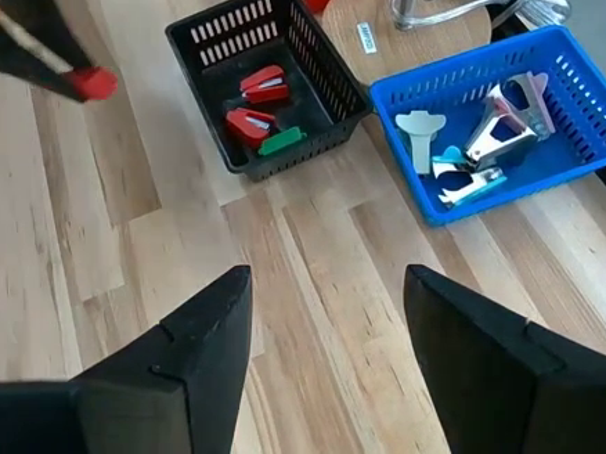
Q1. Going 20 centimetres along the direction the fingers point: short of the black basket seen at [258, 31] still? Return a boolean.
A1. true

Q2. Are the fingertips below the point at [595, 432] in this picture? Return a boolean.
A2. False.

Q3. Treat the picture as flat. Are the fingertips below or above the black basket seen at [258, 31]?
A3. The fingertips appear below the black basket seen at [258, 31] in the picture.

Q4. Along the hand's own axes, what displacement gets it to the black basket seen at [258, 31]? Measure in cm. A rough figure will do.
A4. You'd move 4 centimetres to the left, 6 centimetres up and 33 centimetres forward.

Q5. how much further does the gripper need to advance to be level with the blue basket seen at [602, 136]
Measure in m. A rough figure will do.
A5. I'd say 0.22 metres.

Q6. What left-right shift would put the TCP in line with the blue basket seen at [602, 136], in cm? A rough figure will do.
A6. Looks like 21 centimetres to the right.

